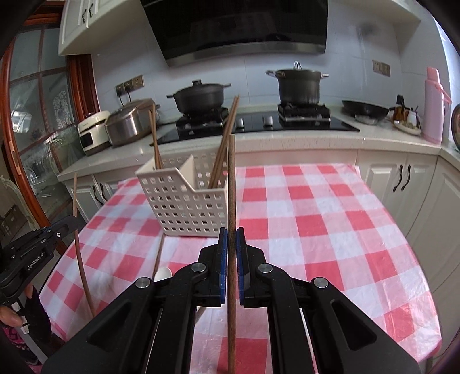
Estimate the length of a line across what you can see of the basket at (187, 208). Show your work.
Physical size ~ 15.8 cm
Edge pixels: (180, 153), (183, 235)
Apparent size = sqrt((183 - 180)**2 + (235 - 153)**2) = 82 px
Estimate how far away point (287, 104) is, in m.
0.656
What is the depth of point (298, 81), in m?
0.579
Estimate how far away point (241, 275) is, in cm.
7.4
